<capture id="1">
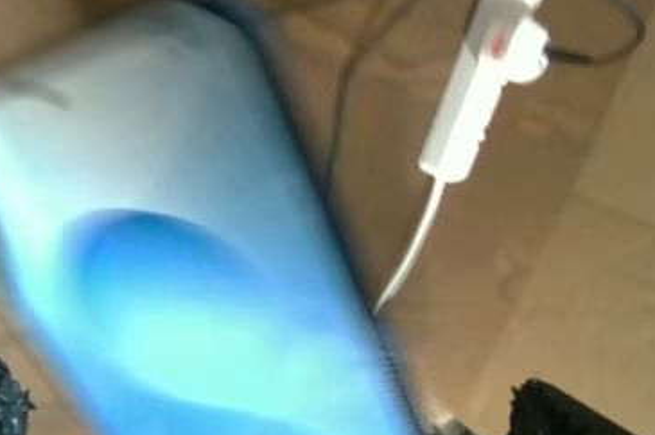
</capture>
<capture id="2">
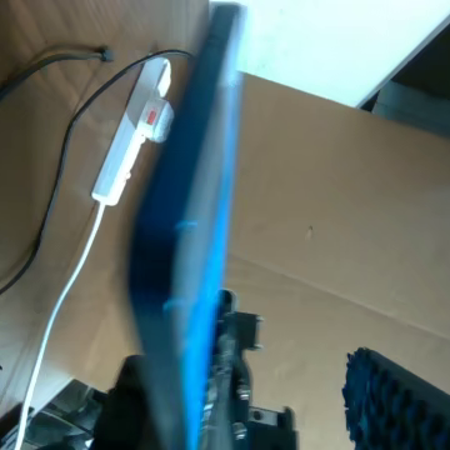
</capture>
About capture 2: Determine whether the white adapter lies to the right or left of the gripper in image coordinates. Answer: left
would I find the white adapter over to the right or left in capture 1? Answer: right
